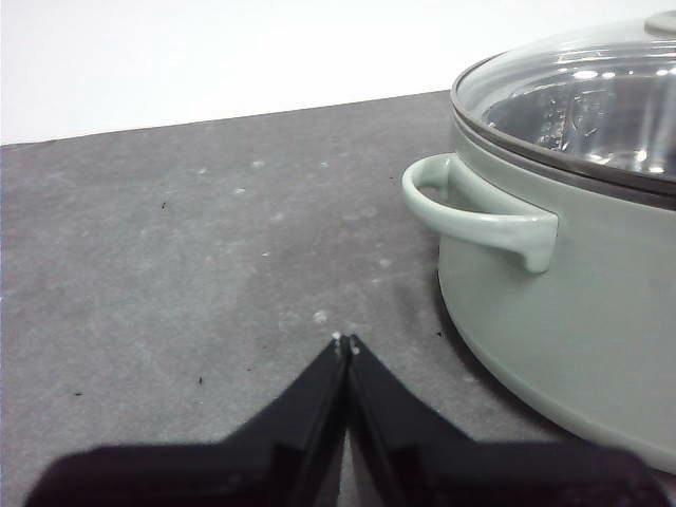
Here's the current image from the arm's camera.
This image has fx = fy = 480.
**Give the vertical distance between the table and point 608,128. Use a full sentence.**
Relative to the table, the height of point 608,128 is 8.6cm.

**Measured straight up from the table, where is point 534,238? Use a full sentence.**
Point 534,238 is 11.3cm above the table.

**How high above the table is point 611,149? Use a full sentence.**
Relative to the table, the height of point 611,149 is 7.2cm.

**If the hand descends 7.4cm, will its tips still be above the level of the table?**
yes

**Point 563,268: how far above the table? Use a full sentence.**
Measured up from the table, point 563,268 is at 10.1cm.

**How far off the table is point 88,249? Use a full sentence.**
Point 88,249 is 0.0cm above the table.

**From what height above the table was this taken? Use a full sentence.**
The camera is 21.5cm above the table.

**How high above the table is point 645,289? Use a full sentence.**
Relative to the table, the height of point 645,289 is 10.4cm.

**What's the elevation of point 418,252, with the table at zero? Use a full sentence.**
Measured up from the table, point 418,252 is at 0.0cm.

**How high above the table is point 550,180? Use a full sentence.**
Relative to the table, the height of point 550,180 is 13.4cm.

